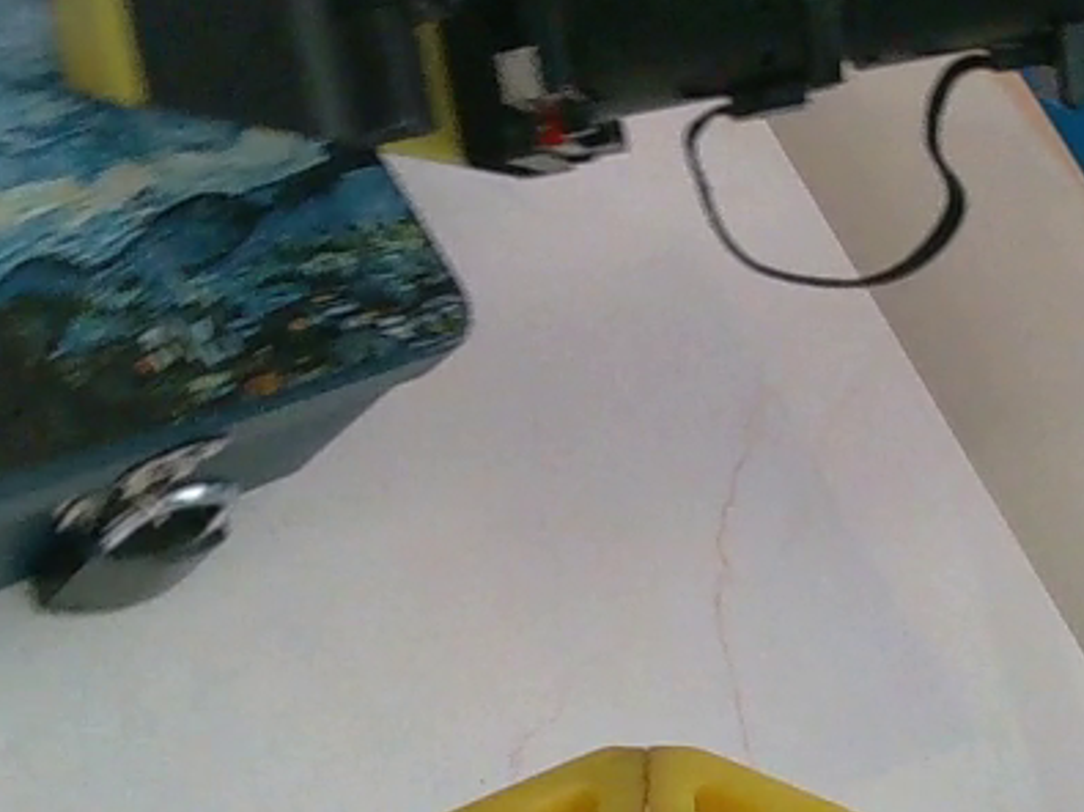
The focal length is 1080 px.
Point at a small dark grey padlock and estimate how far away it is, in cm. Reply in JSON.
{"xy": [124, 544], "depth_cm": 21.3}
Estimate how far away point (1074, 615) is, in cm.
67.4
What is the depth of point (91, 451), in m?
0.178
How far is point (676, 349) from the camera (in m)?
0.463
